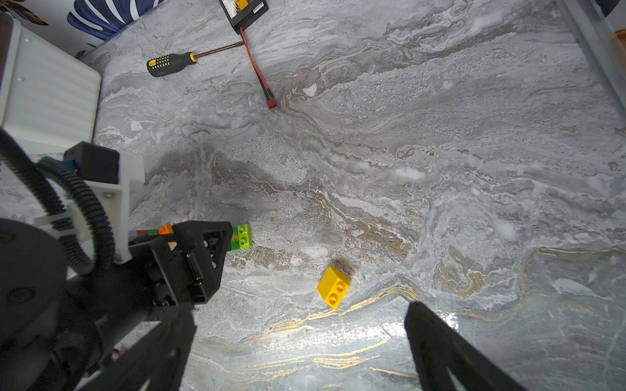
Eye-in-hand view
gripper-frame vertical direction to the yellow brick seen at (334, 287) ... Down
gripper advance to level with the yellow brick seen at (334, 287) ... 12 cm
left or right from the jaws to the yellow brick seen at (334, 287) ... Right
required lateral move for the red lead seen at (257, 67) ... Left
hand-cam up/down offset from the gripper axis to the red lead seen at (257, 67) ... Up: 10 cm
